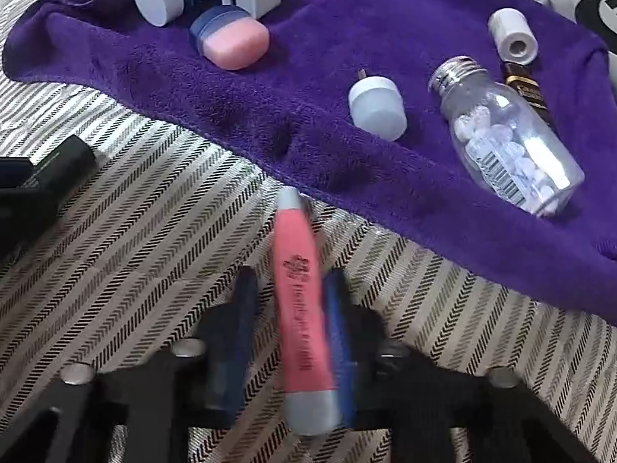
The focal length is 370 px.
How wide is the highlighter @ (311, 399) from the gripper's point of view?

~1.5 cm

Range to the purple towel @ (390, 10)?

~22.8 cm

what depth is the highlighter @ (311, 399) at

~9.6 cm

